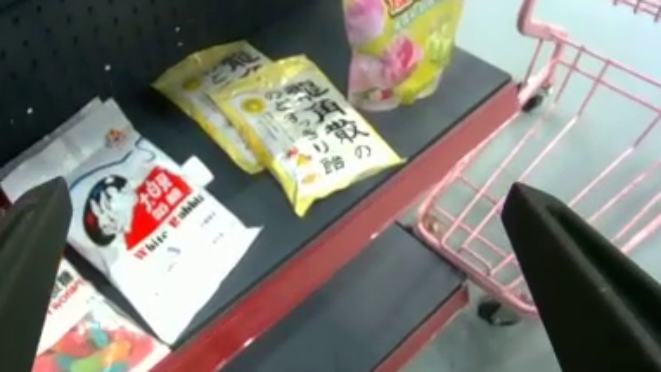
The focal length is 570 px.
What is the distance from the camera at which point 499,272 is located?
110.9 cm

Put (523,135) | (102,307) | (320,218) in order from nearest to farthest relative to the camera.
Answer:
1. (102,307)
2. (320,218)
3. (523,135)

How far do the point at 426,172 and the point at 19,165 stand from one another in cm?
43.1

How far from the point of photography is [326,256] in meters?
0.563

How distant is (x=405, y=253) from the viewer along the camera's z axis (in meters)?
1.030

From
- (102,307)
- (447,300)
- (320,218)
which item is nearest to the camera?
(102,307)

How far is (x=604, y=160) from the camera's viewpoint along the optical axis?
4.307ft

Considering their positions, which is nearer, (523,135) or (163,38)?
(163,38)

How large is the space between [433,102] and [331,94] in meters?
0.121

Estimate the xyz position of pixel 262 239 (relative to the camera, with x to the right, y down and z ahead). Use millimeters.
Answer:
(-66, 53, 540)

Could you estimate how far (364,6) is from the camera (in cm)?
57.9

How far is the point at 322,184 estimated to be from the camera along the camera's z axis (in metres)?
0.572

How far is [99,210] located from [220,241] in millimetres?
115

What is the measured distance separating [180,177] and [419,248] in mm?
602

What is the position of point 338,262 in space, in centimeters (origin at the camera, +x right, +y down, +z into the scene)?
(0.7, 7.9, 58.0)

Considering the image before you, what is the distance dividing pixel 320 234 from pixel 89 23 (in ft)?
1.057

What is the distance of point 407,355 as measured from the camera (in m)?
0.943

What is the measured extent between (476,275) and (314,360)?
318 millimetres

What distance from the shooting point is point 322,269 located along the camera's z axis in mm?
564

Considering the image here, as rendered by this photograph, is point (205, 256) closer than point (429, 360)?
Yes

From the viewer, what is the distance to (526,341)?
41.95 inches

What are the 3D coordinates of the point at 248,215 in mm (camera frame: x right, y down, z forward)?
(-82, 30, 558)

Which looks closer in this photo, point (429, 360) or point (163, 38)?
point (163, 38)
